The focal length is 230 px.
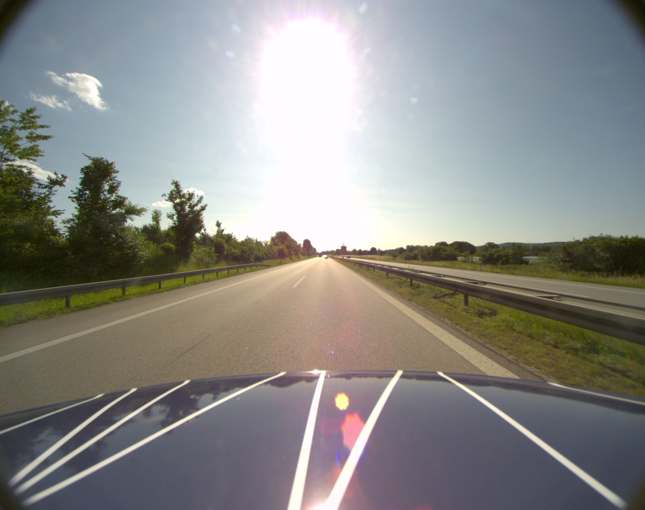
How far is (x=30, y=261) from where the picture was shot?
9.80 m

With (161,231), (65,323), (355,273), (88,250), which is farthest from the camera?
(161,231)

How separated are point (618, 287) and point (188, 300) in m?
21.4

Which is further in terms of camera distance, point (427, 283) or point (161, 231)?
point (161, 231)

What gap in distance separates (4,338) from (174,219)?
59.2 feet

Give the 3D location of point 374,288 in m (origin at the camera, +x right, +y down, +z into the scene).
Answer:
(2.41, 1.46, 10.78)

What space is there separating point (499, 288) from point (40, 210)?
2514 centimetres

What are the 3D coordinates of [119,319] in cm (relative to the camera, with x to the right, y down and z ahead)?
(-587, 178, 652)

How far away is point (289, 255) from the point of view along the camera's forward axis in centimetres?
7370

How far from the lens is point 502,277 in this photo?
16.9m

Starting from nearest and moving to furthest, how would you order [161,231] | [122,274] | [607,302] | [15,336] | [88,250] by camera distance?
[15,336]
[607,302]
[88,250]
[122,274]
[161,231]

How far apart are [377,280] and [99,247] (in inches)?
628

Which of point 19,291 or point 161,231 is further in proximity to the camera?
point 161,231

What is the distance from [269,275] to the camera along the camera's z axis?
19982 millimetres

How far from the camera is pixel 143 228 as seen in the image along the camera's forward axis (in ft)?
68.8

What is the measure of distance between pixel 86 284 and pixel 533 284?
24013 mm

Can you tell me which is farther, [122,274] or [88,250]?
[122,274]

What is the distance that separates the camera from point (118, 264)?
43.2 feet

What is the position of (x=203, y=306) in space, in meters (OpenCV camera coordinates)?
(-4.22, 1.71, 7.96)

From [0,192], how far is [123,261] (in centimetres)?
562

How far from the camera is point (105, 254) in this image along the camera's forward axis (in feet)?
42.8

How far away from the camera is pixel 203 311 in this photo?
714 centimetres

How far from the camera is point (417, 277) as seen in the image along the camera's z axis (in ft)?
27.7
